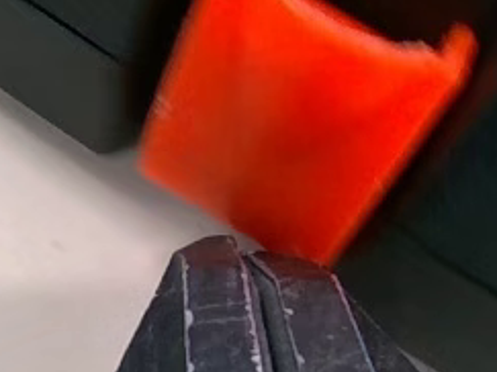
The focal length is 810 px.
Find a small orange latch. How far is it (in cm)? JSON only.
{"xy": [291, 115], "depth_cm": 8.0}
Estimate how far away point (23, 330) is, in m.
0.11
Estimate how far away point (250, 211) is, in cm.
9.1
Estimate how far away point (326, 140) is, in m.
0.08
